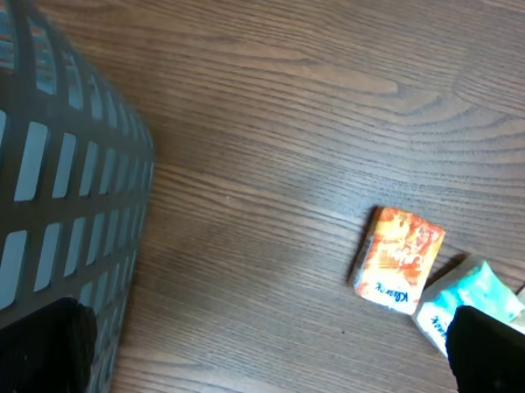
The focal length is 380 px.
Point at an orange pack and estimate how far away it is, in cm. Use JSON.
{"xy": [399, 251], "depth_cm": 30.4}
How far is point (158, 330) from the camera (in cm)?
33.6
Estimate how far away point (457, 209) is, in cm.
32.9
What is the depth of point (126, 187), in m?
0.250
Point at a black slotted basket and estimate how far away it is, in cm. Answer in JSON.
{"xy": [23, 182], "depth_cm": 11.8}
